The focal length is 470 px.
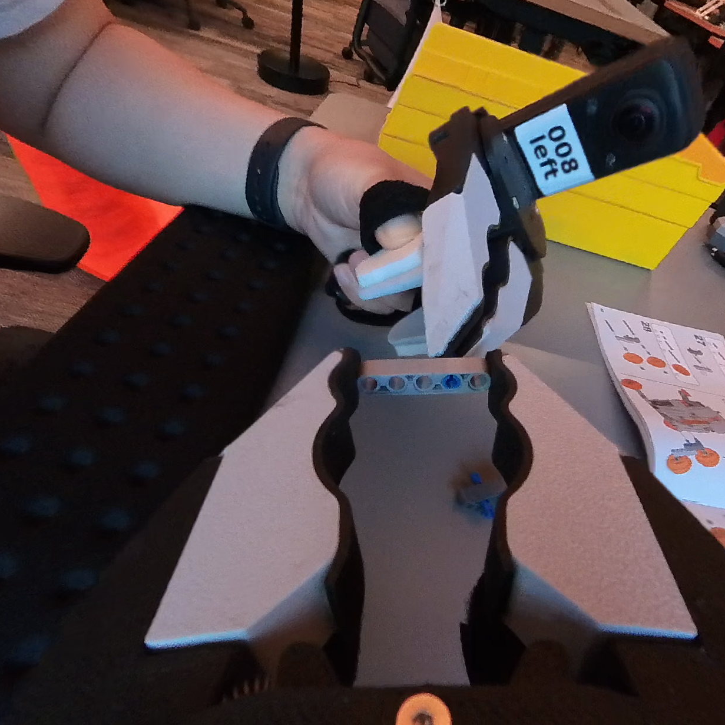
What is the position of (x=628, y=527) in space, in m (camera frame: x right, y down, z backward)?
(0.043, 0.027, -0.070)

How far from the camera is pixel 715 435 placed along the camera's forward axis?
0.26 m

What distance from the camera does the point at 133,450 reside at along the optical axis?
0.20 metres

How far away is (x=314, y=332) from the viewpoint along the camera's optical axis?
0.30 m

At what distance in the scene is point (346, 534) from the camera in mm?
76

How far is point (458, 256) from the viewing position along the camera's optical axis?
0.16m

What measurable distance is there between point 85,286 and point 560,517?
1515 mm

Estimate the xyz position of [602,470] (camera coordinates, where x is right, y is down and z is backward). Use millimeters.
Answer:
(45, 20, -82)

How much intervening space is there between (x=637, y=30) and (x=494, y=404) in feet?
5.44

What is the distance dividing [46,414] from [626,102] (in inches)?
10.81

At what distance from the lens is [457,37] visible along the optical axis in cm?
51.6

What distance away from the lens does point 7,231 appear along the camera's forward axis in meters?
0.46

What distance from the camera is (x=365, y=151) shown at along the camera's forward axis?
0.838ft

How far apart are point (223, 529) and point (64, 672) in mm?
25

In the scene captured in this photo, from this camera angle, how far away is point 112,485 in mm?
190

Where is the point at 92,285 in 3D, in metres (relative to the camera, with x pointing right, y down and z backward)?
(-0.688, -0.193, -1.384)
